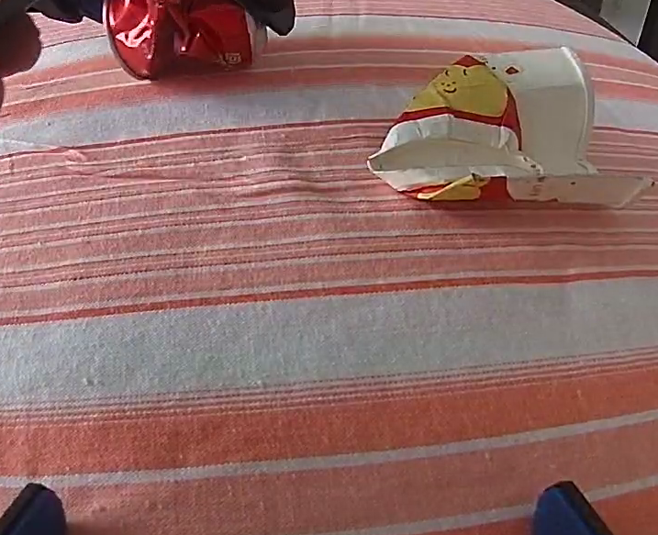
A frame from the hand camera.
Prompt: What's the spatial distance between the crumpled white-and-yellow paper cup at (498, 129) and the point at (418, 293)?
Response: Just about 6.8 centimeters.

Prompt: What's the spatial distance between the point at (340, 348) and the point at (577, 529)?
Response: Just about 6.9 centimeters.

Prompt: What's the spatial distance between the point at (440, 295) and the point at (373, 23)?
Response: Just about 18.3 centimeters.

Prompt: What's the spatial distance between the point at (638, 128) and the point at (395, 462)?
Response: Just about 19.5 centimeters.

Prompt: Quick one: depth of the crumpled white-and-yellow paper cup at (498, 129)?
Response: I'd estimate 17.6 centimeters.

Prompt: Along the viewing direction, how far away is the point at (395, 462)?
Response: The point at (395, 462) sits about 11.5 centimeters away.

